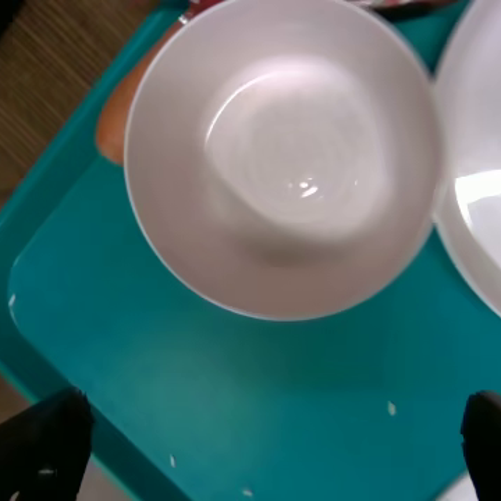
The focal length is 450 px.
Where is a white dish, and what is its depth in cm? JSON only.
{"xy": [284, 145], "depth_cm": 20.2}
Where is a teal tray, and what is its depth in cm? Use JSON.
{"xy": [234, 394], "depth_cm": 23.0}
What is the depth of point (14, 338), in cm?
23.9
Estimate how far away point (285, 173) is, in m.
0.204
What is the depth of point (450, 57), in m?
0.172
